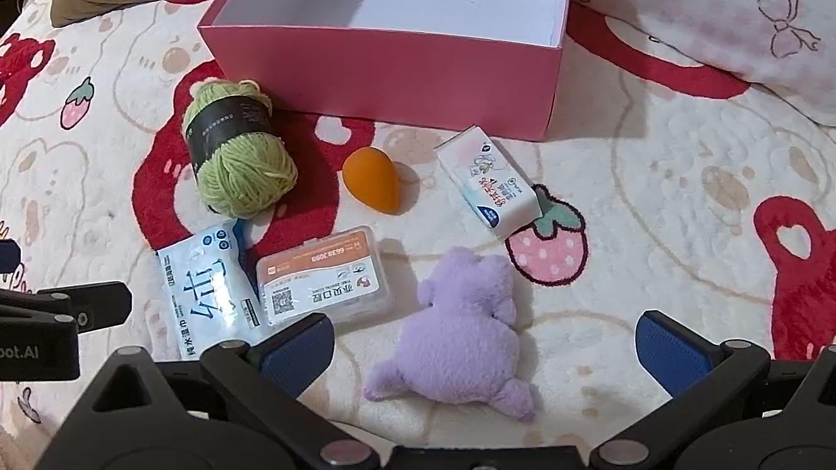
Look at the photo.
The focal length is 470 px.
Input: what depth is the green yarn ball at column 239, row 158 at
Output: 29.9cm
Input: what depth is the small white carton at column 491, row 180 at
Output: 34.1cm
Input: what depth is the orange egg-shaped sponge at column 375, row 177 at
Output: 33.5cm
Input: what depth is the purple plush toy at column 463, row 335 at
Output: 27.3cm
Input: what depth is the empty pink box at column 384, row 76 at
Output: 33.2cm
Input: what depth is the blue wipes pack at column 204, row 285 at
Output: 29.5cm
